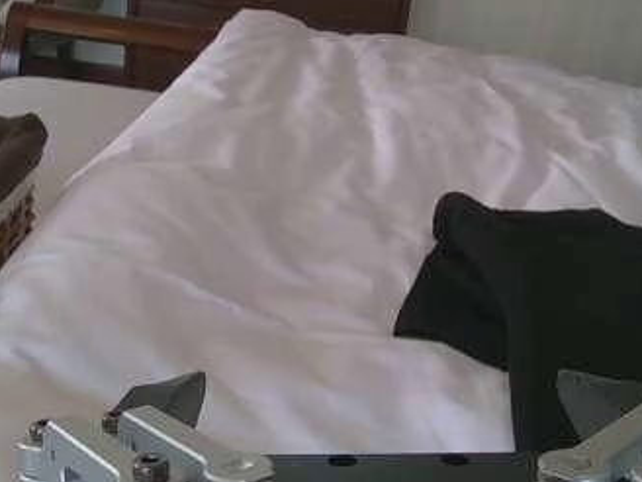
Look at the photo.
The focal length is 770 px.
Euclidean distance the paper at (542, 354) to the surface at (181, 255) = not in this picture
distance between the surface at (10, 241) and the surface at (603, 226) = 460 millimetres
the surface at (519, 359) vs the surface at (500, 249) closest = the surface at (519, 359)
